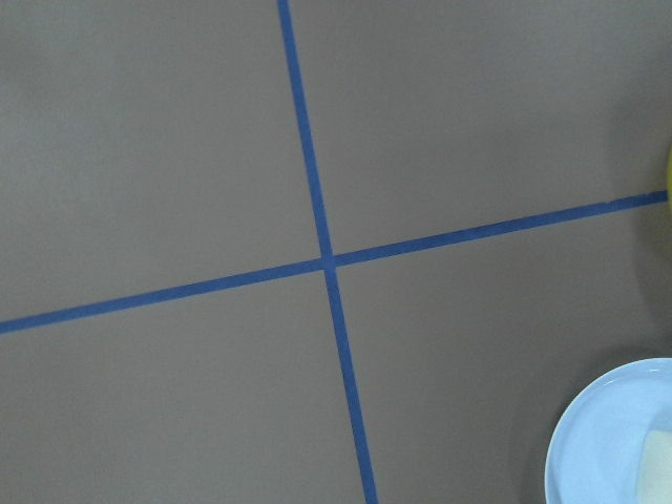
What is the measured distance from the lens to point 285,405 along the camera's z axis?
0.40 metres

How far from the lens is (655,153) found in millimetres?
400

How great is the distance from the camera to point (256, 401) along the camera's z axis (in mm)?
397

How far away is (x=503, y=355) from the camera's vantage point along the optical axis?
39.1 cm

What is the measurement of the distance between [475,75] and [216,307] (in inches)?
11.50

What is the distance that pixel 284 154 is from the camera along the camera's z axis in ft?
1.36

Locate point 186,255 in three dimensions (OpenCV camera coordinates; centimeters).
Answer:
(-12.6, 0.1, 41.1)

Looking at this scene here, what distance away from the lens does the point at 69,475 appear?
399mm

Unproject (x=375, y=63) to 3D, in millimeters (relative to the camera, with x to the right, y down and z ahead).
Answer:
(33, -164, 418)

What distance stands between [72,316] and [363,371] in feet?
0.81

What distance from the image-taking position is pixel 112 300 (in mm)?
410

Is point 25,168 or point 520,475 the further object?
point 25,168

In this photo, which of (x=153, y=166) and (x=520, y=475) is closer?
(x=520, y=475)

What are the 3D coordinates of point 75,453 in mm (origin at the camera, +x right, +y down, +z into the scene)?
(-215, 163, 400)

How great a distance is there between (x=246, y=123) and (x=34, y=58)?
20.2cm

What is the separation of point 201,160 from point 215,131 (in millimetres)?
28

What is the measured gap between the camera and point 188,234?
0.41 m

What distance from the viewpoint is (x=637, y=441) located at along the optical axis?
37.6cm

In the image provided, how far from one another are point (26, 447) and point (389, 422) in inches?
11.81

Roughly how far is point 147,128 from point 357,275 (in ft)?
0.73

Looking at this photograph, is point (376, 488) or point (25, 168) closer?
point (376, 488)
